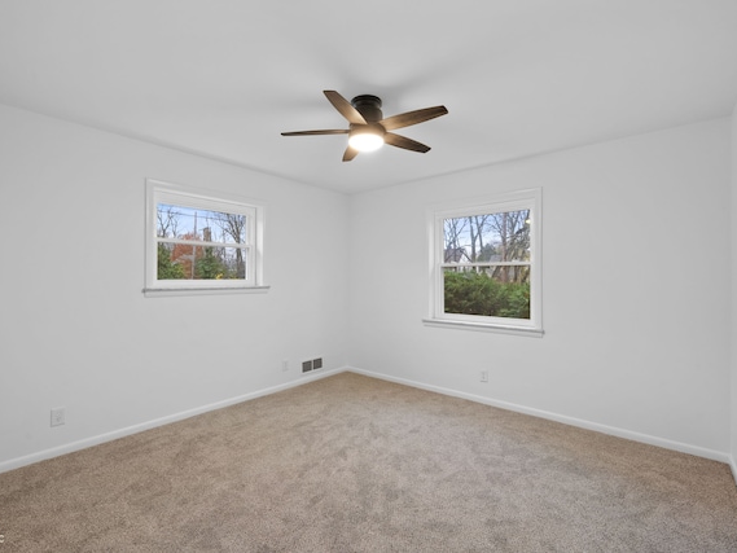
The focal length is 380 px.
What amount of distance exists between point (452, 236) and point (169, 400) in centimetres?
327

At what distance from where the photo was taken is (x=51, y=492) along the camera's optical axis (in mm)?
2191

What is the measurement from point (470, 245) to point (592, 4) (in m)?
2.66

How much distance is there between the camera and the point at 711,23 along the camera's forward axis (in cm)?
173

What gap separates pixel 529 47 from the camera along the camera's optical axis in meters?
1.89

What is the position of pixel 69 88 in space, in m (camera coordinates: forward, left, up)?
(2.24, 1.82, 1.14)

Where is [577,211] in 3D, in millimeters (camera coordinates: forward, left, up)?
(3303, -1799, 560)

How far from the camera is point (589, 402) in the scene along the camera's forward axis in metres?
3.22

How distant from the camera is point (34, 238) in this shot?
101 inches

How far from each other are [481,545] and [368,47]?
8.16ft

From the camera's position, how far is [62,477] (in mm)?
2355

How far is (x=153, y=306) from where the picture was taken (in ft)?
10.5

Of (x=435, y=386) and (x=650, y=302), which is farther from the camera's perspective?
(x=435, y=386)

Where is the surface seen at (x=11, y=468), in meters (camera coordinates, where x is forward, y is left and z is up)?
(2.43, 2.37, -1.27)

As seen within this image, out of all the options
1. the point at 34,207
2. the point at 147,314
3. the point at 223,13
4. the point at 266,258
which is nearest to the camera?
the point at 223,13

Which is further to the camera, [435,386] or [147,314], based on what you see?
[435,386]

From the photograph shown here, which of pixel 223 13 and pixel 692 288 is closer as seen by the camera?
pixel 223 13

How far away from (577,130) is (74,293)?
156 inches

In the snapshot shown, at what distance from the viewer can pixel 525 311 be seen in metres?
3.75

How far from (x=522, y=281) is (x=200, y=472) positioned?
319cm

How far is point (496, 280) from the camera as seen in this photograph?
155 inches

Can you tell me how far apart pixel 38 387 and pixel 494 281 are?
3.94 meters

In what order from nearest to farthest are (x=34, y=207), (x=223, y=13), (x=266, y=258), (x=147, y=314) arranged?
(x=223, y=13) → (x=34, y=207) → (x=147, y=314) → (x=266, y=258)
